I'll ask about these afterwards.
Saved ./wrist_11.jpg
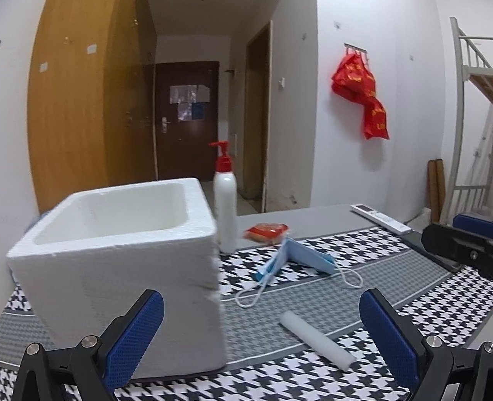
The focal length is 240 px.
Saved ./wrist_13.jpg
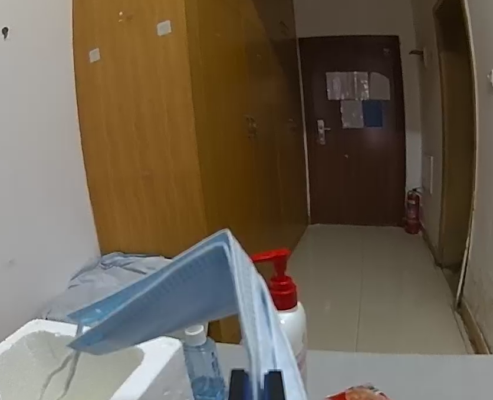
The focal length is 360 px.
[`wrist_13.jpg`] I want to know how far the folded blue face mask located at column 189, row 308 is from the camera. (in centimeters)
15.2 cm
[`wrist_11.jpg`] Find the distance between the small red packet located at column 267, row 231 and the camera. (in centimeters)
46.4 cm
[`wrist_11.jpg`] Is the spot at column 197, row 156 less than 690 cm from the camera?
yes
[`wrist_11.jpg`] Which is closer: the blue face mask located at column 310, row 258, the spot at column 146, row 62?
the blue face mask located at column 310, row 258
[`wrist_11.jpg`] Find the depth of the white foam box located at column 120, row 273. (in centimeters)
13.6 cm
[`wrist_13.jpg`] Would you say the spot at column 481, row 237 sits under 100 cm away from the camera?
no
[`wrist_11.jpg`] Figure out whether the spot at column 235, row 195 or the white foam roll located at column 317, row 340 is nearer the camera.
the white foam roll located at column 317, row 340
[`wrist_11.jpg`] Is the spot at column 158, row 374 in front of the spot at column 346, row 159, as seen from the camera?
yes
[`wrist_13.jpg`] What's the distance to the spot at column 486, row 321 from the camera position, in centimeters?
135.5 cm
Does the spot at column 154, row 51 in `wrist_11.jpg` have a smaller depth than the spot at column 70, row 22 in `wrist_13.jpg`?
no
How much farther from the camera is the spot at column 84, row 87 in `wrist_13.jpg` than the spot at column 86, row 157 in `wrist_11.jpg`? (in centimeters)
33.3 cm
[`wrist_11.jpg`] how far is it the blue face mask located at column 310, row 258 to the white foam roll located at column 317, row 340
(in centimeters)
15.8 cm
